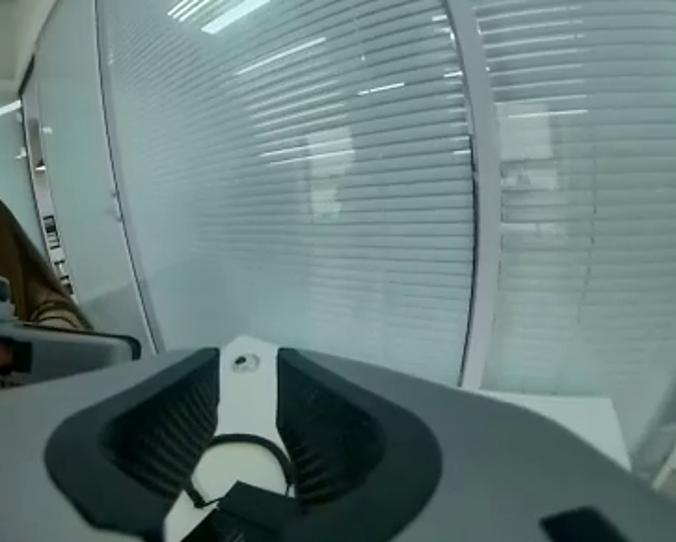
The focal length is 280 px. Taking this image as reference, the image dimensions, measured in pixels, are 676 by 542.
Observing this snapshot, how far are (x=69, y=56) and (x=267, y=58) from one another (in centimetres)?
123.1

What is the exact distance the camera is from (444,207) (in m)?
0.463

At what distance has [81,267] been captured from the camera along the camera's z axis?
3.881ft

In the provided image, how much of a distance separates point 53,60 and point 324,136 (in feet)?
5.730

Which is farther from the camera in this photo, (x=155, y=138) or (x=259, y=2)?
(x=155, y=138)

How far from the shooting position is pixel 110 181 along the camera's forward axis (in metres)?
0.793

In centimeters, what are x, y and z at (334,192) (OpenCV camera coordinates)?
(-0.4, -14.5, 52.0)

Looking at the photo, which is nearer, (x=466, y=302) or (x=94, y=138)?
(x=466, y=302)

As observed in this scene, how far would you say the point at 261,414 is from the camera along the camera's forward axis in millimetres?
495

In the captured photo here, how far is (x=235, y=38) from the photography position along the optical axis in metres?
0.452

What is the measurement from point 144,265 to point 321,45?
2.999 feet

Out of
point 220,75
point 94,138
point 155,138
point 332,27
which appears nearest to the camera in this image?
point 332,27

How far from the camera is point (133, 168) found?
719 mm

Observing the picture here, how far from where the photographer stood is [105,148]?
745mm

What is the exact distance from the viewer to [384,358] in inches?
23.86

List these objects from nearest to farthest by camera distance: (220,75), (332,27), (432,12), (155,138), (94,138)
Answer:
(432,12), (332,27), (220,75), (155,138), (94,138)

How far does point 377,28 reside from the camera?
1.238ft

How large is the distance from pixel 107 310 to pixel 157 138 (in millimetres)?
1062

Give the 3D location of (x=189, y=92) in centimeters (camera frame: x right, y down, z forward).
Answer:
(-35.4, -44.6, 54.0)

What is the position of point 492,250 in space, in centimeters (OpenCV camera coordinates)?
(24.0, -2.5, 43.5)

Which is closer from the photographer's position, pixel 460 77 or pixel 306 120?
pixel 460 77

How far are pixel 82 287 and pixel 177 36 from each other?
5.128 ft

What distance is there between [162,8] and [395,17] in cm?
65.9
